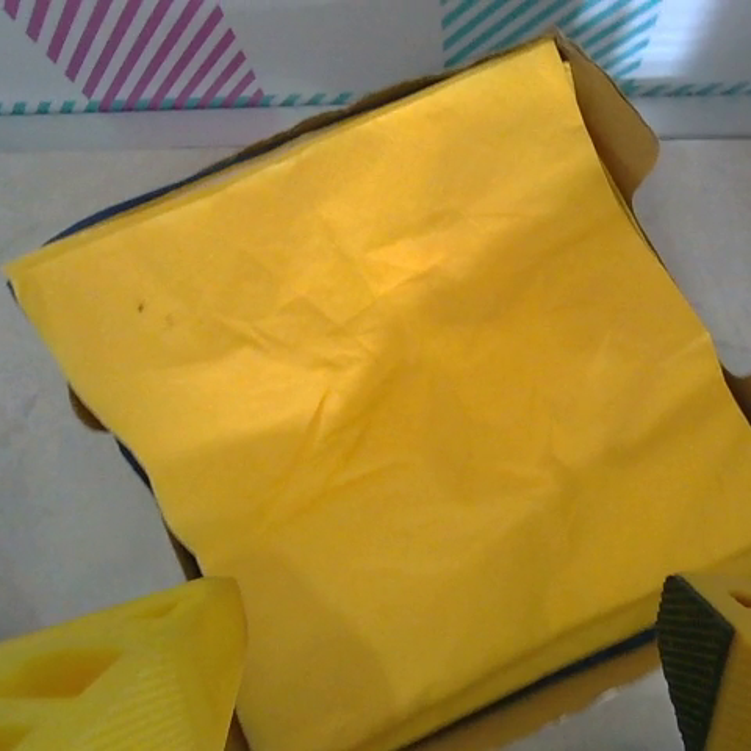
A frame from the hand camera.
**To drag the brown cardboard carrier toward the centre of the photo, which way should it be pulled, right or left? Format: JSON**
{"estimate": "left"}

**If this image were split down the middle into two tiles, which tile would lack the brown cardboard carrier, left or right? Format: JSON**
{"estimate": "left"}

